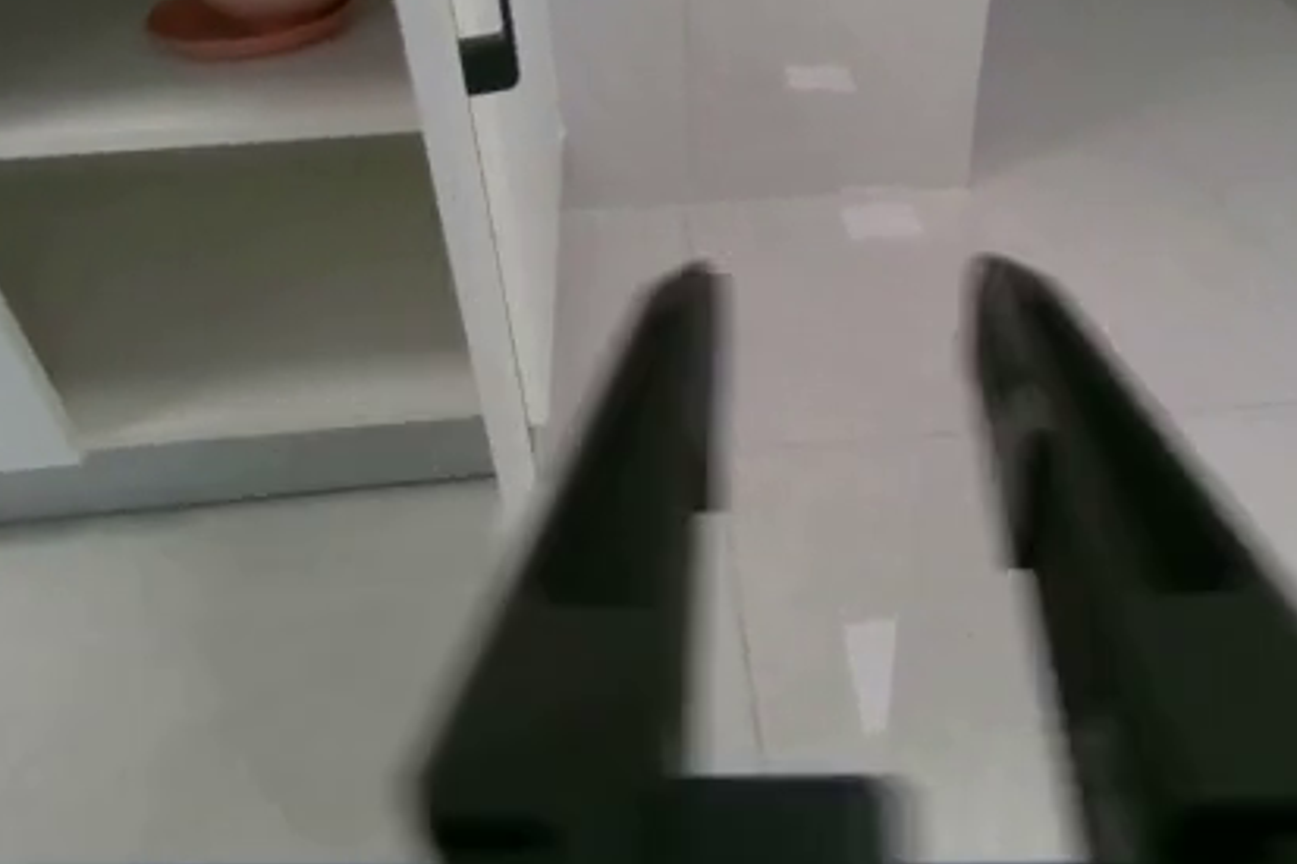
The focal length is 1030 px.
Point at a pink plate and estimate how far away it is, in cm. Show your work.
Location: (193, 29)
Opposite edges: (149, 25), (343, 25)
Apparent size = 343 - 149 = 194 px
Physical size: about 16.8 cm
Depth = focal length * physical size / apparent size = 1030 * 16.8 / 194 = 89.2 cm
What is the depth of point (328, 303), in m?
1.03
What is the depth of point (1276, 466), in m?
1.03
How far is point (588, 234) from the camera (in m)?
1.41
